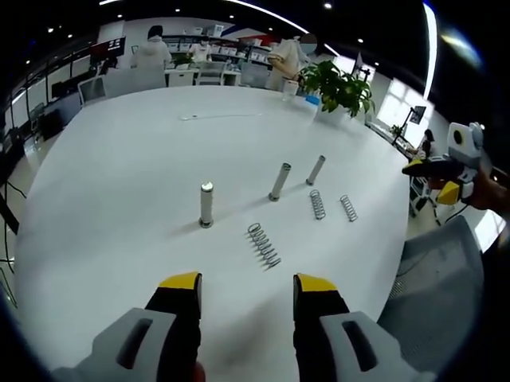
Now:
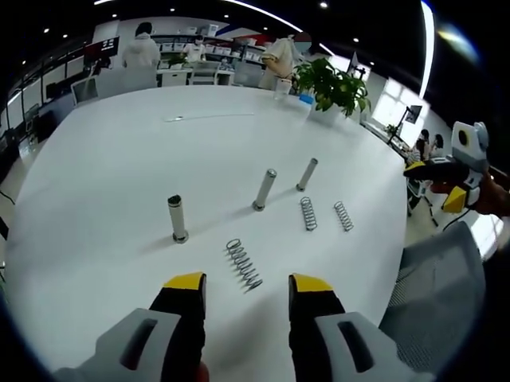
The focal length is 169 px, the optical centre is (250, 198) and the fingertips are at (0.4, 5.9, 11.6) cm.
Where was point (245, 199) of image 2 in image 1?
[260, 191]
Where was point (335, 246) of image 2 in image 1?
[340, 235]
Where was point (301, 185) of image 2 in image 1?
[310, 180]
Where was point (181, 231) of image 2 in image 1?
[207, 217]
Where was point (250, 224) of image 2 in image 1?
[267, 213]
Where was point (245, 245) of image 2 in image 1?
[264, 229]
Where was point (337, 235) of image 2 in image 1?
[343, 224]
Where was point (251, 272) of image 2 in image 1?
[270, 252]
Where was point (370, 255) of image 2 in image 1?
[372, 245]
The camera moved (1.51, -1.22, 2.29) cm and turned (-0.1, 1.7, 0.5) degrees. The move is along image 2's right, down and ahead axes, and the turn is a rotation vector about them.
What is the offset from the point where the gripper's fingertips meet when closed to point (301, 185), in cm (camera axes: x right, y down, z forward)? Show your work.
Same point in image 1: (310, 180)
Lens distortion: small
Without the rotation = (310, 180) rotated by (0.1, -1.7, -0.5) degrees = (304, 179)
Parallax in y = 179 - 185 = -6 px, too small to triangulate
Depth ≈ 26.3 cm
Right of the camera ≈ 8.3 cm
Down from the camera ≈ -2.1 cm
Offset = (right, down, depth) - fingertips = (8.3, -2.1, 26.3) - (0.4, 5.9, 11.6) = (7.9, -8.0, 14.7) cm
Between the fingers? no
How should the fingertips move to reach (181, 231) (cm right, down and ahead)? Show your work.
Same point in image 1: (207, 217)
Lens distortion: too large to triangulate
Depth ≈ 14.8 cm
Right of the camera ≈ -6.5 cm
Down from the camera ≈ 3.1 cm
Offset = (right, down, depth) - fingertips = (-6.5, 3.1, 14.8) - (0.4, 5.9, 11.6) = (-6.9, -2.8, 3.2) cm
Between the fingers? no
